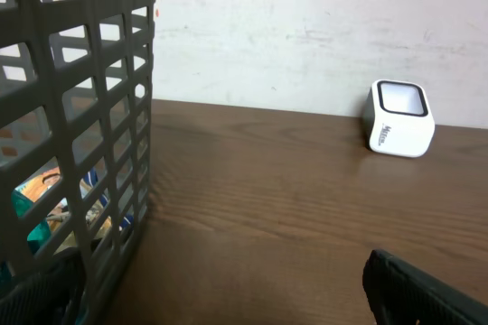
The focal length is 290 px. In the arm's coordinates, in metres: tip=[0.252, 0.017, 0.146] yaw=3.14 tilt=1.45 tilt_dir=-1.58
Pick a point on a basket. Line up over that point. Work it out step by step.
Basket: pixel (42, 62)
Spot straight below the gripper: below the picture
Gap right in the picture ~ -0.065 m
Gap up in the picture ~ 0.042 m
Picture right, in the arm's axes = (cos(yaw), sin(yaw)) = (cos(3.14), sin(3.14)) = (-1.000, 0.002)
Picture up, in the arm's axes = (-sin(yaw), cos(yaw)) = (-0.002, -1.000)
Move = gap right * picture right + gap up * picture up = -0.065 * (-1.000, 0.002) + 0.042 * (-0.002, -1.000) = (0.065, -0.042) m
Target = tip + move = (0.252, 0.017) + (0.065, -0.042) = (0.317, -0.025) m
Distance to move = sqrt(0.065**2 + (-0.042)**2) = 0.077 m
Lined up before moving (within 0.02 m)? 0.077 >= 0.02, so no
